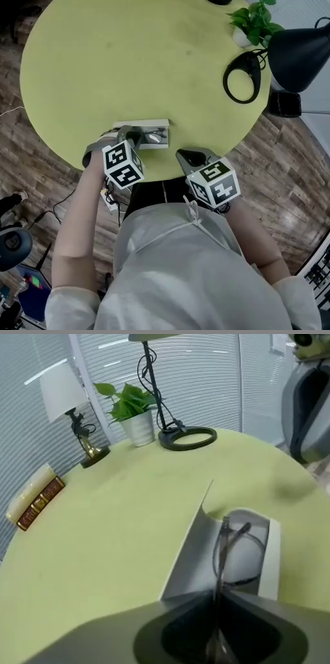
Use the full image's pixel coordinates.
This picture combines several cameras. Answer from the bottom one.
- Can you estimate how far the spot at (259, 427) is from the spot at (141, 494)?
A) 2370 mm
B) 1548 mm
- B
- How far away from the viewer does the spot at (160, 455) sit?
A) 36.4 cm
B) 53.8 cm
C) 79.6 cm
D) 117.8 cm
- A
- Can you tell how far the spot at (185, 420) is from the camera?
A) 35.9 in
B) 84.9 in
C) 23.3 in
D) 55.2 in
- A
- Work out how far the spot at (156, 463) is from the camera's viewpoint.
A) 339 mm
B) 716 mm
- A
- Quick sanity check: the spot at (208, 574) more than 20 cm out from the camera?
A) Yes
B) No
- B
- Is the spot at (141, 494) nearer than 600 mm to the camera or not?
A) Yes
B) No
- A
